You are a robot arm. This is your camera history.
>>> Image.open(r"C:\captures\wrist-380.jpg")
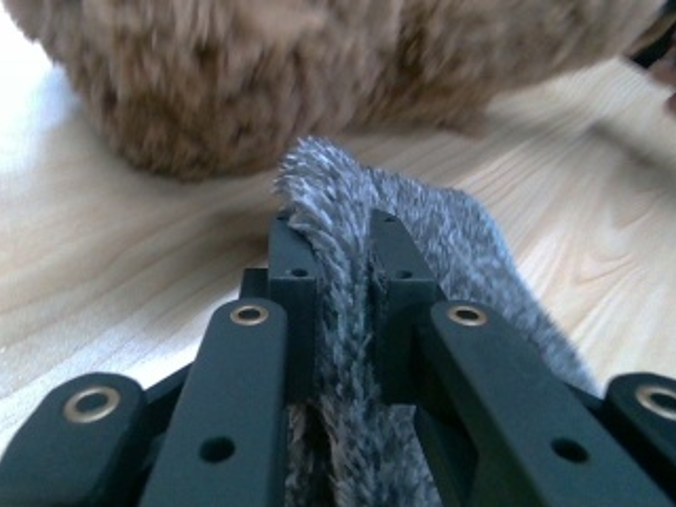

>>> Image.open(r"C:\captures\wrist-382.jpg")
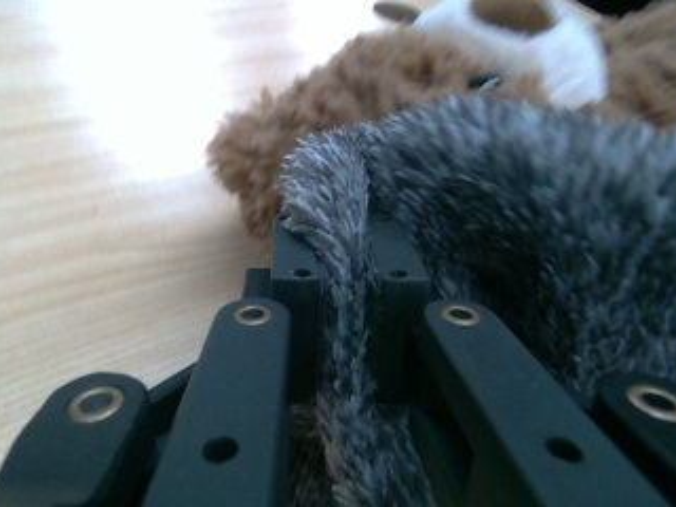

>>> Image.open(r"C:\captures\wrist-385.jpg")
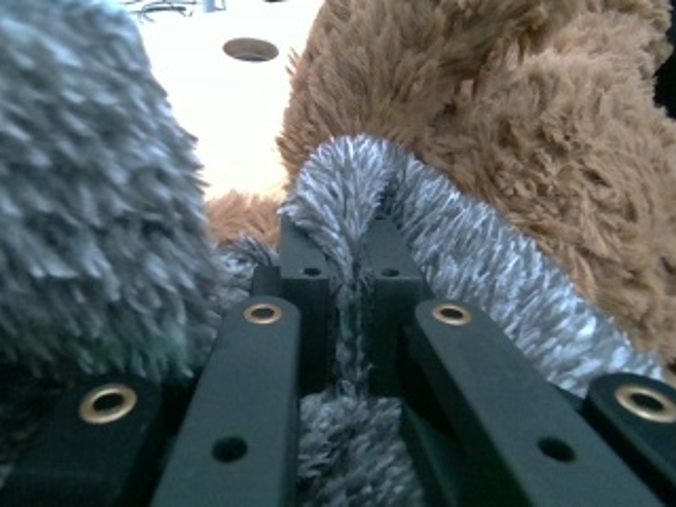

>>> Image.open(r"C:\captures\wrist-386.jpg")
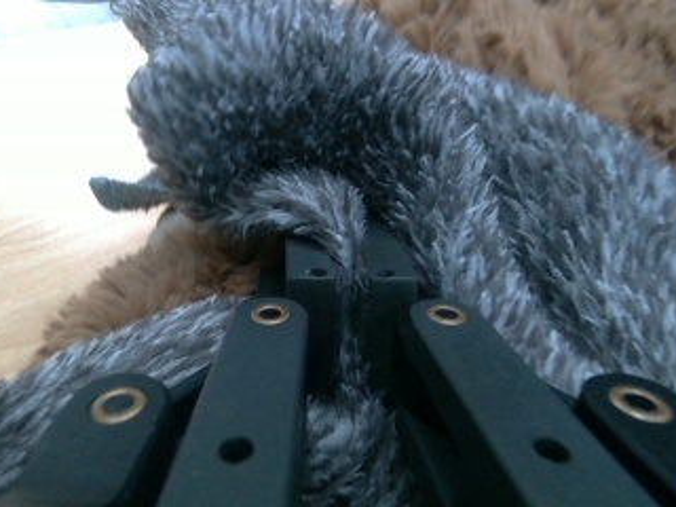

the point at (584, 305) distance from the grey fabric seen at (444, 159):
1.7in.
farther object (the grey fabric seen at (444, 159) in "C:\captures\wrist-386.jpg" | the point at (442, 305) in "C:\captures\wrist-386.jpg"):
The grey fabric seen at (444, 159) in "C:\captures\wrist-386.jpg".
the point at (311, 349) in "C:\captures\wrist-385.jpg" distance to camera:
3.4in.
